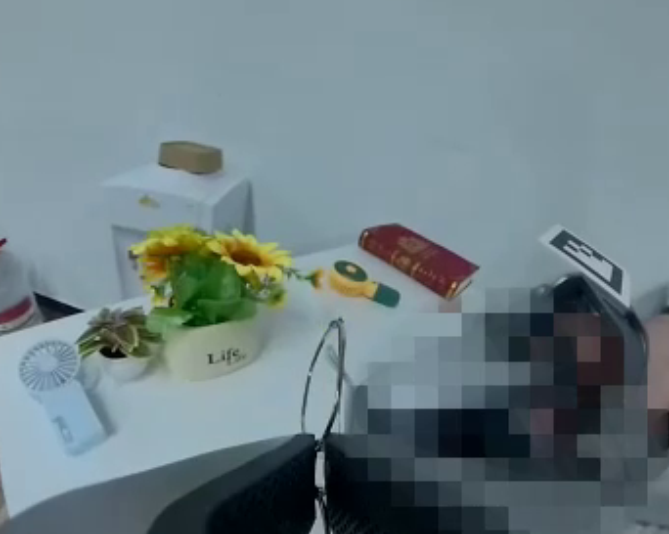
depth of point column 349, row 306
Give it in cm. Around 53.3 cm.
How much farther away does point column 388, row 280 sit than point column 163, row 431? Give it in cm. 40.8 cm.
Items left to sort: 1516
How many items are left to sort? There are 1516 items left to sort.
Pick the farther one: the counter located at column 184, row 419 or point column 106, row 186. Point column 106, row 186, by depth.
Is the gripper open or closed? The gripper looks closed, with its dark fingers meeting.
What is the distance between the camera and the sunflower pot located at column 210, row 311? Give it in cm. Looks like 30.1 cm.
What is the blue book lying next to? The book is red, not blue.
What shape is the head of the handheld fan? The fan's head is round.
